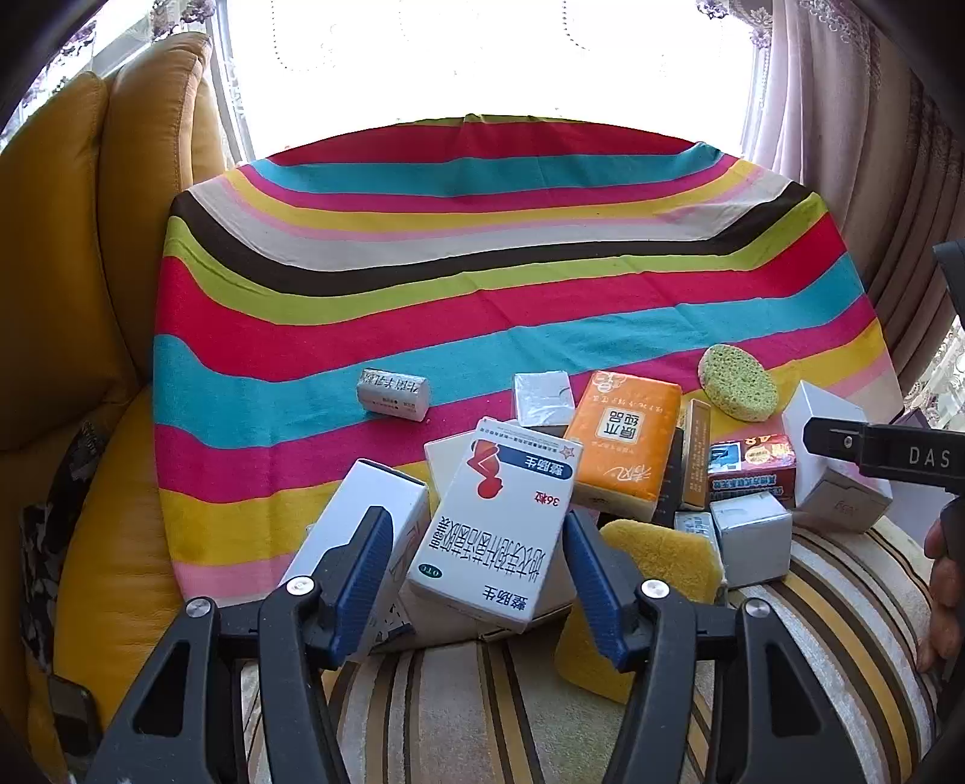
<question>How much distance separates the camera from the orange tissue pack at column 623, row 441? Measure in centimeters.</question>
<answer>15.6 centimeters</answer>
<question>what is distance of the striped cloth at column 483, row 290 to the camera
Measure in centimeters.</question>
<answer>34.1 centimeters</answer>
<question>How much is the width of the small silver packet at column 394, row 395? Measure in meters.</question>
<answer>0.029 meters</answer>
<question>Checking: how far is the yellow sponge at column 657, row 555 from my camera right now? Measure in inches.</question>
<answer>4.2 inches</answer>
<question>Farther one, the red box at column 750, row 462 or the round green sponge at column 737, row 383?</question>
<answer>the round green sponge</answer>
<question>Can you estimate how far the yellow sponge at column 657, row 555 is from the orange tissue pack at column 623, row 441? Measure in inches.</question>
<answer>2.4 inches</answer>
